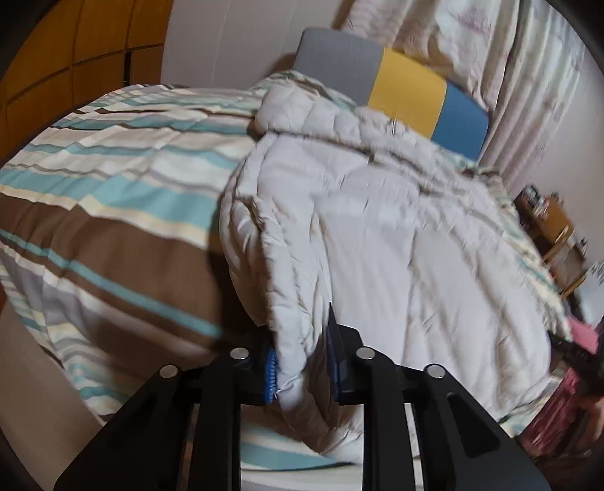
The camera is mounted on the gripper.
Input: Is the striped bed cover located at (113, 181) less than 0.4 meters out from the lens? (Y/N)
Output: Y
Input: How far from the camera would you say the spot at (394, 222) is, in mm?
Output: The depth is 207 millimeters.
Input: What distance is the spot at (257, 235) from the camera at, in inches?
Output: Around 5.1 inches.
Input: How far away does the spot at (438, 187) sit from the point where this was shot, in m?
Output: About 0.308 meters from the camera.
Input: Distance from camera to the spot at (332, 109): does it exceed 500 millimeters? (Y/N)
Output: N
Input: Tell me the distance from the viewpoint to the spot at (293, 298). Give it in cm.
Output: The spot at (293, 298) sits about 10.1 centimeters away.
